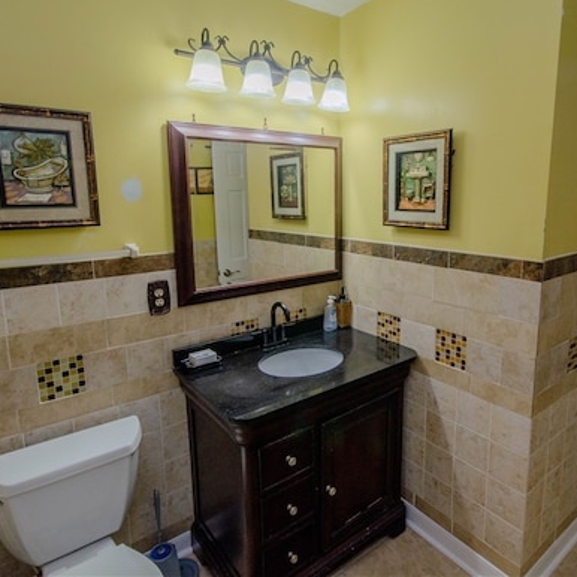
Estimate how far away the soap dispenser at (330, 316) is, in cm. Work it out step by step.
Edge pixels: (330, 295), (330, 332)
Physical size ≈ 19.3 cm
Apparent size = 332 - 295 = 37 px
Focal length ≈ 420 px
Distance from the camera = focal length · physical size / apparent size = 420 · 19.3 / 37 = 219.1 cm
